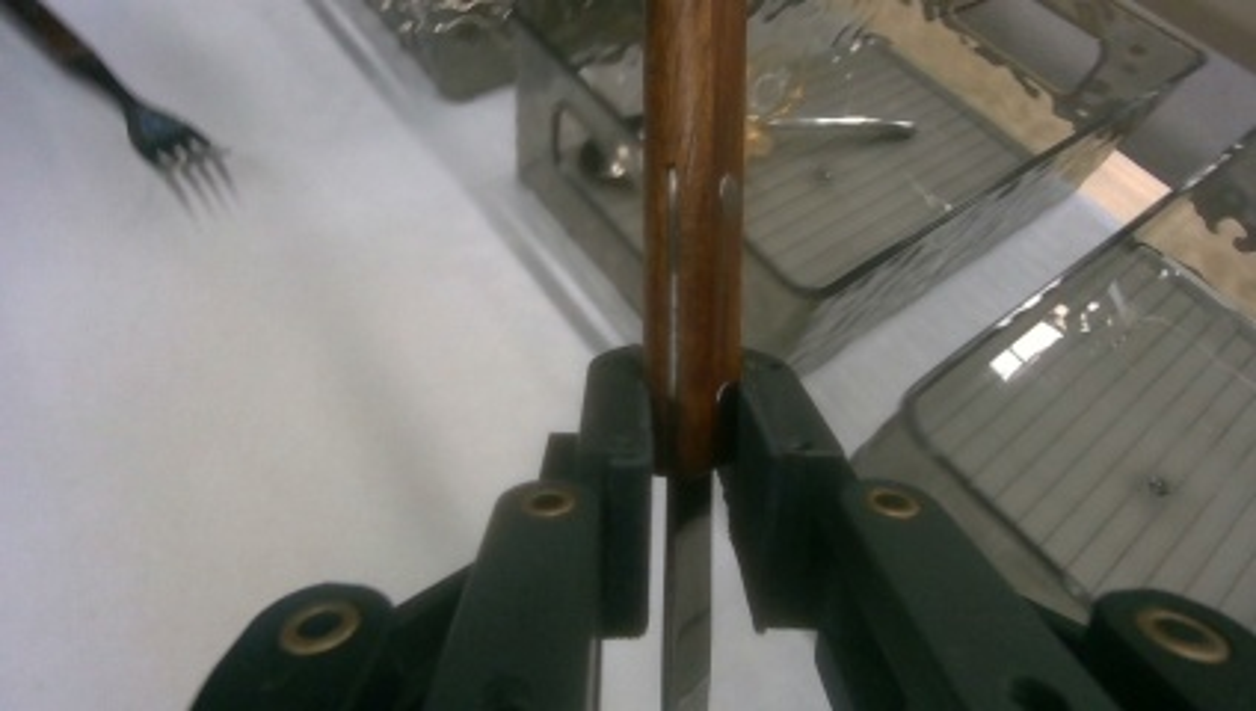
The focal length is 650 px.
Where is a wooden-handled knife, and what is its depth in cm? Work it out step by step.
Pixel: (691, 223)
Edges: (647, 354), (738, 355)
Apparent size = sqrt((738 - 647)^2 + (355 - 354)^2) = 91 px
Actual size ≈ 1.3 cm
Distance from the camera = focal length * actual size / apparent size = 650 * 1.3 / 91 = 9.3 cm
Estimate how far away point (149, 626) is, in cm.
17.5
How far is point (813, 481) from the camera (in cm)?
7.3
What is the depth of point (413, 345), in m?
0.23
